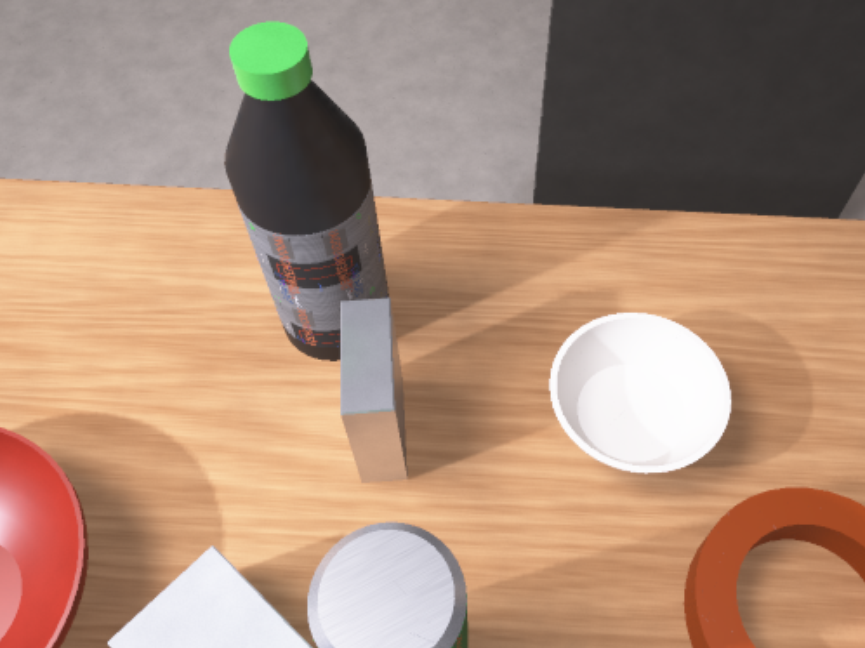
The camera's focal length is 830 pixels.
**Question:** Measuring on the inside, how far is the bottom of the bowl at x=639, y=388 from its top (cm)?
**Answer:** 2.7

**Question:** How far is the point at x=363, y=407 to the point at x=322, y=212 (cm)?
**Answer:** 8.7

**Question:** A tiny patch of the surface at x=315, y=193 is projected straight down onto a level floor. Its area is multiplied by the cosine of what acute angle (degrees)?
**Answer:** 65

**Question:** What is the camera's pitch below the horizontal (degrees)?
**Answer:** 58

